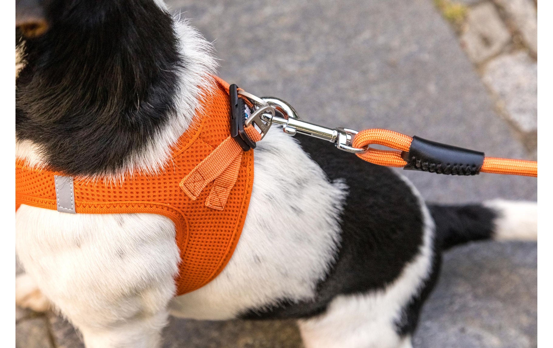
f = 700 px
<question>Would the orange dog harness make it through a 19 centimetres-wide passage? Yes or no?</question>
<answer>yes</answer>
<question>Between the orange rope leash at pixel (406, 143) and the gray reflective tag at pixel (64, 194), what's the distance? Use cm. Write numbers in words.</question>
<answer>twenty-two centimetres</answer>
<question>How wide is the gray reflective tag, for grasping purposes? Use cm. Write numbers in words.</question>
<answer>one centimetre</answer>
